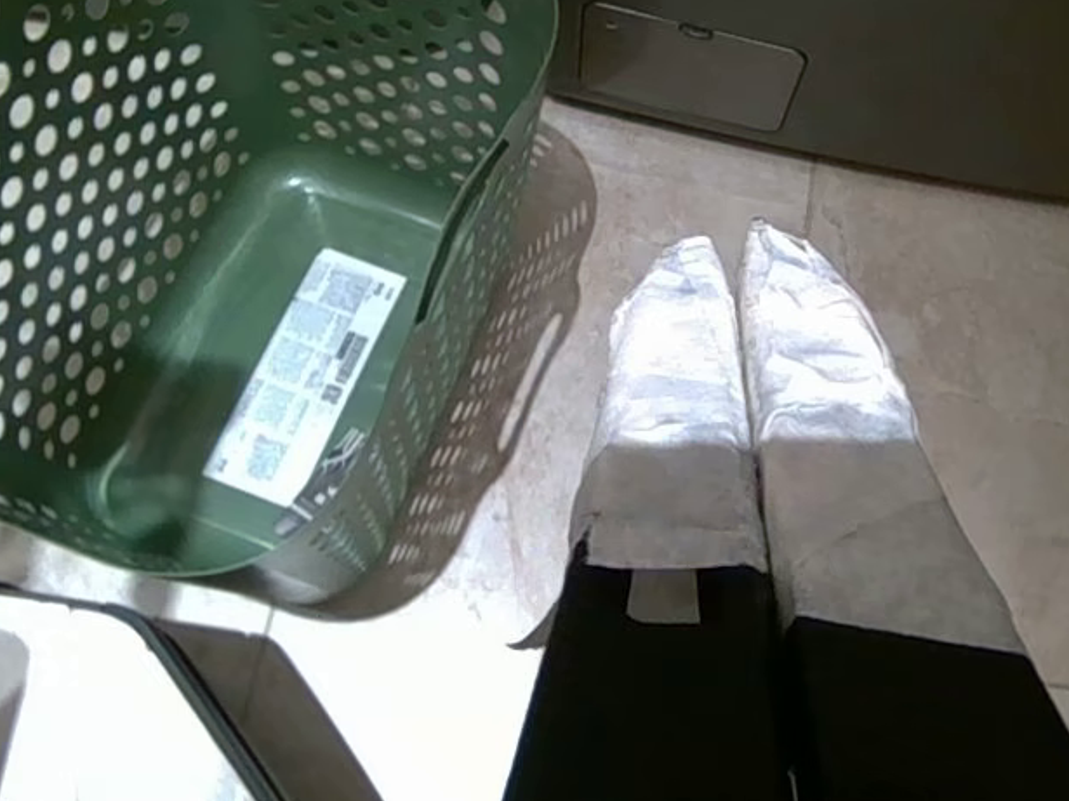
If the basket at pixel (120, 317) were pushed a little toward the left edge of the frame, would it get farther from the centre? Format: JSON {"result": "yes"}
After the wrist spins the camera 360 degrees about its viewing axis, where does the white taped label at pixel (306, 374) appear, right or left? Format: JSON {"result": "left"}
